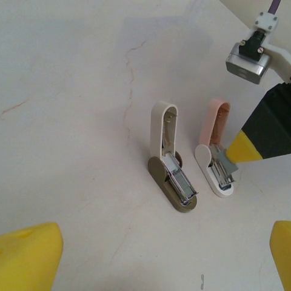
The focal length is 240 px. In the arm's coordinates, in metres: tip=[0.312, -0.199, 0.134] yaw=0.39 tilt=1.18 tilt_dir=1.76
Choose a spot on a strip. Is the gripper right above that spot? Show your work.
Strip: pixel (226, 160)
Going straight down, the gripper lands at: (99, 283)
Offset right in the picture ~ 0.119 m
Offset up in the picture ~ 0.126 m
Picture right, in the arm's axes = (cos(yaw), sin(yaw)) = (cos(0.39), sin(0.39)) = (0.925, 0.380)
Picture up, in the arm's axes = (-sin(yaw), cos(yaw)) = (-0.380, 0.925)
Move = offset right * picture right + offset up * picture up = 0.119 * (0.925, 0.380) + 0.126 * (-0.380, 0.925) = (0.062, 0.162) m
Goal = tip + move = (0.312, -0.199) + (0.062, 0.162) = (0.374, -0.037) m
Distance to move = sqrt(0.062**2 + 0.162**2) = 0.173 m
Lined up (within 0.02 m)? 0.173 >= 0.02, so no
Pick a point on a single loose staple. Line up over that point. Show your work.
Single loose staple: pixel (202, 279)
Going straight down, the gripper lands at: (99, 283)
Offset right in the picture ~ 0.092 m
Offset up in the picture ~ 0.009 m
Picture right, in the arm's axes = (cos(yaw), sin(yaw)) = (cos(0.39), sin(0.39)) = (0.925, 0.380)
Picture up, in the arm's axes = (-sin(yaw), cos(yaw)) = (-0.380, 0.925)
Move = offset right * picture right + offset up * picture up = 0.092 * (0.925, 0.380) + 0.009 * (-0.380, 0.925) = (0.082, 0.043) m
Goal = tip + move = (0.312, -0.199) + (0.082, 0.043) = (0.394, -0.156) m
Distance to move = sqrt(0.082**2 + 0.043**2) = 0.093 m
Lined up already (within 0.02 m)? 0.093 >= 0.02, so no
